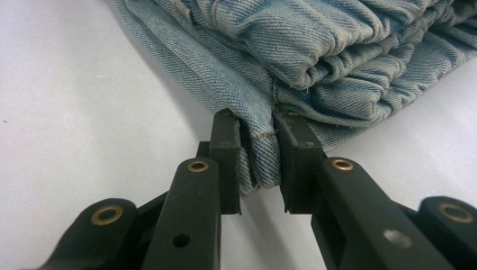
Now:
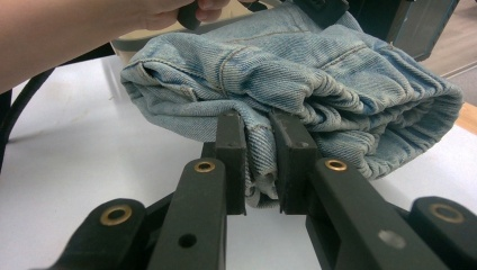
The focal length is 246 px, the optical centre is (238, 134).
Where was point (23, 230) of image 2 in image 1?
out of view
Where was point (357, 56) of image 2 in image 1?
out of view
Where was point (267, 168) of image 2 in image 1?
moved
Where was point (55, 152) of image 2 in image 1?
out of view
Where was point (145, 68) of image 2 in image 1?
moved
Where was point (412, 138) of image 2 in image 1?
moved
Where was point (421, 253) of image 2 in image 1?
on the gripper
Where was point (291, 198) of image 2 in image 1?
on the gripper
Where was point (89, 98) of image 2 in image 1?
out of view
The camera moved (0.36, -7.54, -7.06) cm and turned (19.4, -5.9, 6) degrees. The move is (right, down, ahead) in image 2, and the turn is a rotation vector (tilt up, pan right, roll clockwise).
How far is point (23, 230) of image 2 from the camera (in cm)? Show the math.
Same point in image 1: out of view, so can't triangulate
Depth ≈ 22.0 cm
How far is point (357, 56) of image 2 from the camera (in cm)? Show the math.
Same point in image 1: out of view, so can't triangulate
Depth ≈ 13.2 cm
